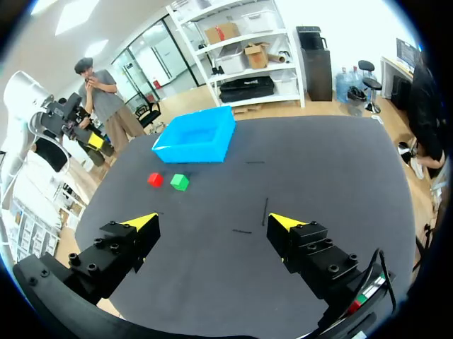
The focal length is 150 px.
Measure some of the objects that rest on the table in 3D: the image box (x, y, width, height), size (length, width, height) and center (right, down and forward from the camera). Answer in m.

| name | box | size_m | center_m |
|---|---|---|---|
| green cube | [171, 174, 19, 17] | [0.035, 0.033, 0.027] | [-0.116, 0.037, 0.368] |

